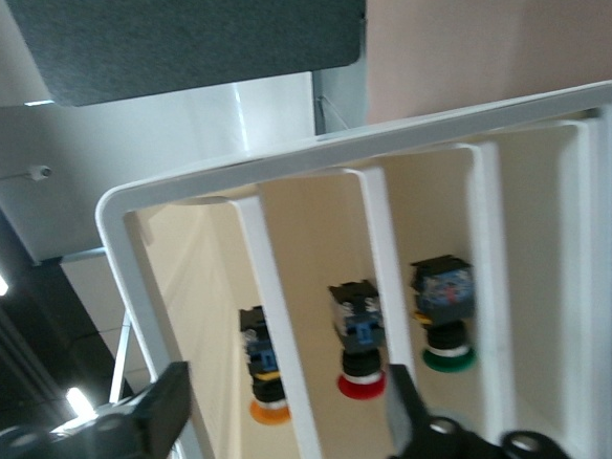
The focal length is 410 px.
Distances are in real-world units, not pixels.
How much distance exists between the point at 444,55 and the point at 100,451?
43.9 cm

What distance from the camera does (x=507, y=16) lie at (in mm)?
318

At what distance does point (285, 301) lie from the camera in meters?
0.221

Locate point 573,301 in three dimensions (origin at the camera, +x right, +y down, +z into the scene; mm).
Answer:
(184, 49, 272)

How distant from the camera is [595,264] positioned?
250 mm

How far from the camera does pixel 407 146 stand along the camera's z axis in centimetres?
21.1

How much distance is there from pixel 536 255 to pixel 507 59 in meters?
0.160

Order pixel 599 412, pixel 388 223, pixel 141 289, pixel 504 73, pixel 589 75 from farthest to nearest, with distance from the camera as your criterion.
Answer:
pixel 504 73, pixel 599 412, pixel 589 75, pixel 388 223, pixel 141 289

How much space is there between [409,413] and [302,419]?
0.135 meters

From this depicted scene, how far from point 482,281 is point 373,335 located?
0.261 ft

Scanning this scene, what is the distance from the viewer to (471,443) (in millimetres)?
106

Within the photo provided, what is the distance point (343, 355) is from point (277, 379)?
50 millimetres

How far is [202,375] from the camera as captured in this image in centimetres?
26.4

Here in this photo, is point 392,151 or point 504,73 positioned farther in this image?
point 504,73

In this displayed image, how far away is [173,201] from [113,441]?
0.119 meters

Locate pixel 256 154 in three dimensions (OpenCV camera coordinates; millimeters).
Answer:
(-26, -39, 213)

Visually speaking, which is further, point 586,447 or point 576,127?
point 586,447

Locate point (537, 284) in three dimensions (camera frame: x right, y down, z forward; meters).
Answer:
(0.176, 0.042, 0.304)

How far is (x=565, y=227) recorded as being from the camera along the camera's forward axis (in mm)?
264

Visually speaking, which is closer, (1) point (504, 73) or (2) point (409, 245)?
(2) point (409, 245)

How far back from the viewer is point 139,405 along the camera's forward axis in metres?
0.121

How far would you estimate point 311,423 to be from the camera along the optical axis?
23.6cm

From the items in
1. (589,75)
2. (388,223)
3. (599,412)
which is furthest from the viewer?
(599,412)
